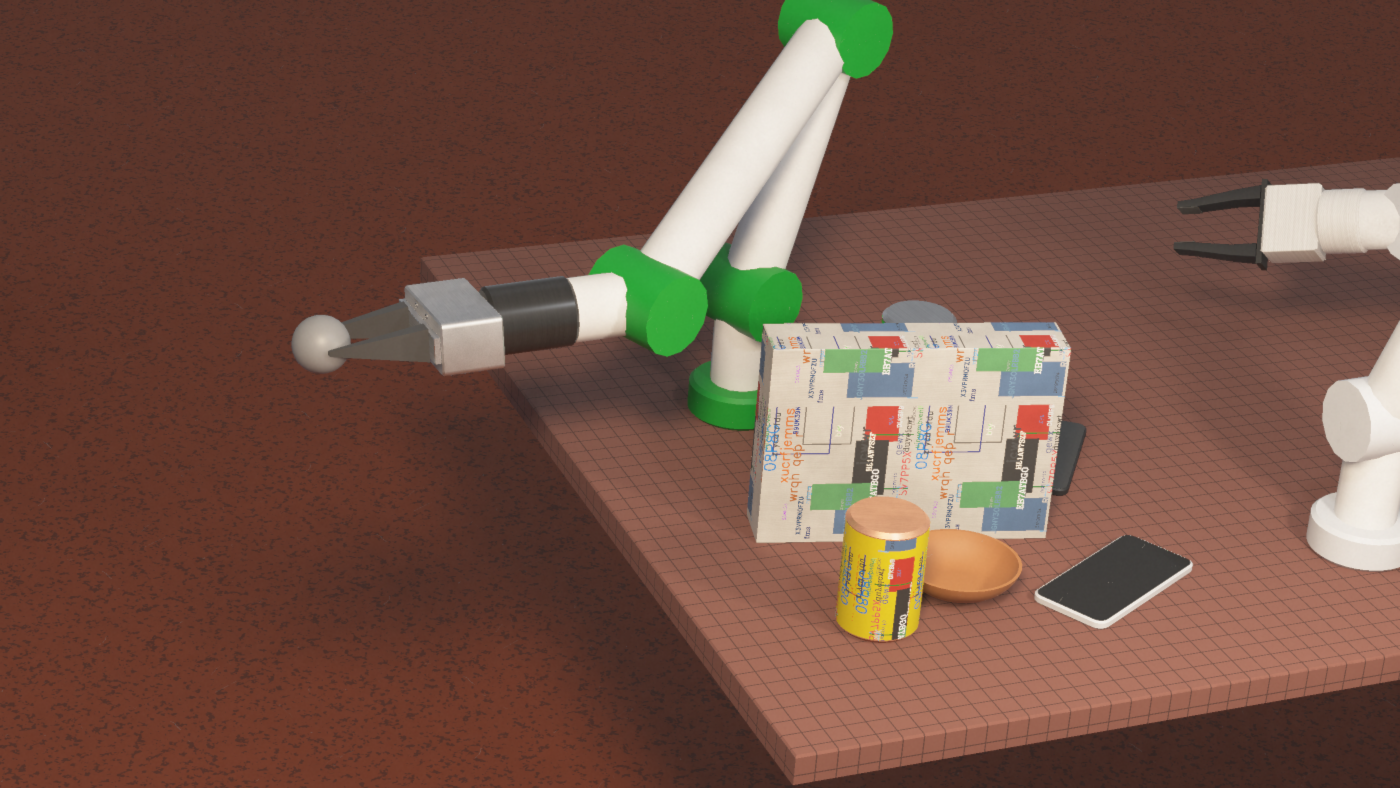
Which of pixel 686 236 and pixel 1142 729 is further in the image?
pixel 1142 729

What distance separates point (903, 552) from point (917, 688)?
4.63 inches

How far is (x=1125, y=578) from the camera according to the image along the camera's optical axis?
2.881 metres

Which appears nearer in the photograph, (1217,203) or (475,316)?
(475,316)

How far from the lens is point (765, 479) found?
2879 mm

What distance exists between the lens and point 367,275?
16.954 feet

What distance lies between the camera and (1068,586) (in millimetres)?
2861

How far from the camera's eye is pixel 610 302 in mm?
2756

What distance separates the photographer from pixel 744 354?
308.7cm

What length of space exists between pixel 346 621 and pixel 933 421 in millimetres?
1512

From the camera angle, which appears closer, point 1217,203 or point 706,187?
point 706,187

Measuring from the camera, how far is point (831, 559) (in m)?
2.892

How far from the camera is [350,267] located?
5191 mm

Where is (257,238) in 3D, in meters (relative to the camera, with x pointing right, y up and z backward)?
(-0.737, 0.259, -5.267)

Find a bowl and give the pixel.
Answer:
(968,566)

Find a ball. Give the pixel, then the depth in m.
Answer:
[319,343], 2.680 m

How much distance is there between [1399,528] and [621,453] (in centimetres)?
73.8

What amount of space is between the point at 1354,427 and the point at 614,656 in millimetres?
1494

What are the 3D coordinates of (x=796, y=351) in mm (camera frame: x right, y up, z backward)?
(86, 38, -2823)
